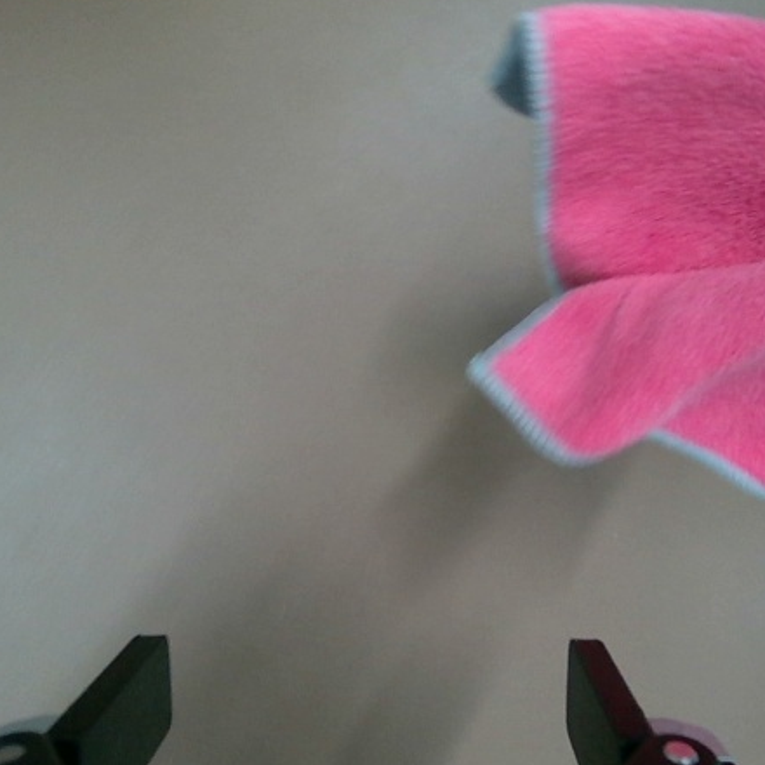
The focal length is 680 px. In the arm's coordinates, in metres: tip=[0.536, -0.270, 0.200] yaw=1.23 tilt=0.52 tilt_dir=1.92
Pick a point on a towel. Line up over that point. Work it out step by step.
Towel: at (739, 279)
Where the gripper would land: (235, 607)
Offset right in the picture ≈ 0.095 m
Offset up in the picture ≈ 0.096 m
Picture right, in the arm's axes = (cos(yaw), sin(yaw)) = (cos(1.23), sin(1.23)) = (0.334, 0.942)
Picture up, in the arm's axes = (-sin(yaw), cos(yaw)) = (-0.942, 0.334)
Move = offset right × picture right + offset up × picture up = 0.095 × (0.334, 0.942) + 0.096 × (-0.942, 0.334) = (-0.059, 0.122) m
Goal = tip + move = (0.536, -0.270) + (-0.059, 0.122) = (0.477, -0.148) m
Distance to move = √((-0.059)² + 0.122²) = 0.136 m
Lined up before the move (within 0.02 m)? 0.136 ≥ 0.02, so no
